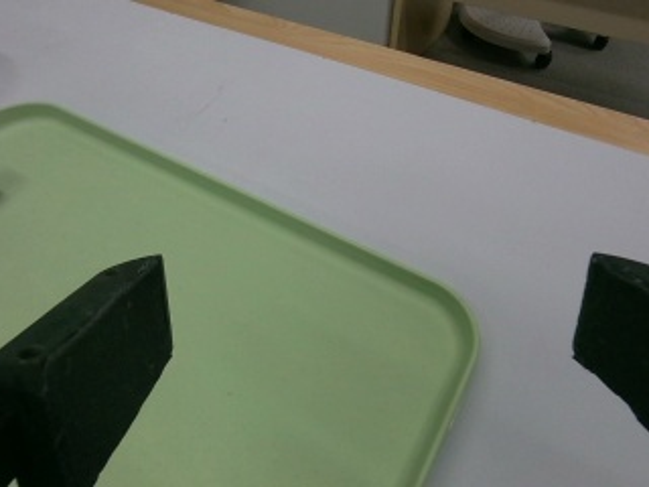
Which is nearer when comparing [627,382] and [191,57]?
[627,382]

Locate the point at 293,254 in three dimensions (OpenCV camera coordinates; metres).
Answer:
(-0.018, 0.006, 0.255)

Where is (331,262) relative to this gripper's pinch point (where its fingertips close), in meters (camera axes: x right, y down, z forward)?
(-0.007, 0.004, 0.139)

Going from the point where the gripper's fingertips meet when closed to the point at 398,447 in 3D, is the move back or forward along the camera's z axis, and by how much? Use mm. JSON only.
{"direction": "forward", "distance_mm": 72}

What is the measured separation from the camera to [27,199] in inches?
11.17

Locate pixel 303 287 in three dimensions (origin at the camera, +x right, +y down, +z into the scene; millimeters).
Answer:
(-11, 24, 239)

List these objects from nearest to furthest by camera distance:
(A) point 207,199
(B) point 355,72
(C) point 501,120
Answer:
(A) point 207,199 < (C) point 501,120 < (B) point 355,72

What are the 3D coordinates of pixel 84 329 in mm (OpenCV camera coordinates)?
(-35, 12, 64)

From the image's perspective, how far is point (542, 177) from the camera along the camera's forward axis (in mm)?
303

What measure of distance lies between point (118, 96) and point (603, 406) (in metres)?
0.397

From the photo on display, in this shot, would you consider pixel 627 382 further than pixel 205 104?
No

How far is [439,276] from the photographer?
0.246 meters

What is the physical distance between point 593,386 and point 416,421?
87 millimetres

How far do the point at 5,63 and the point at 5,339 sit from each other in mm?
314

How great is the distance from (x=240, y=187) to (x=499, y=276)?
0.560ft

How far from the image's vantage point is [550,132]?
1.110 feet

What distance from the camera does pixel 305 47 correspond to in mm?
469

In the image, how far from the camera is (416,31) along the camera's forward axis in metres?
1.515

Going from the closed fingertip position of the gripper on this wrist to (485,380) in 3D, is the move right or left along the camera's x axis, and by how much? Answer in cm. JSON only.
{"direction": "right", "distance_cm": 6.5}

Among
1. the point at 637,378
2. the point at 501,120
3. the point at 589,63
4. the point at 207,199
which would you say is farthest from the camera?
the point at 589,63

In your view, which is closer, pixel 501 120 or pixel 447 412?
pixel 447 412

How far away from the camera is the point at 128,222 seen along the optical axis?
0.271 metres

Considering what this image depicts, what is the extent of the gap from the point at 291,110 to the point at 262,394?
235 millimetres

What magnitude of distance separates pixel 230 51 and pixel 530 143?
11.20 inches

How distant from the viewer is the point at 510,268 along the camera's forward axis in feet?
0.820

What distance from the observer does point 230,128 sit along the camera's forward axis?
0.340m

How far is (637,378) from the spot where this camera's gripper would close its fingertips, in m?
0.060
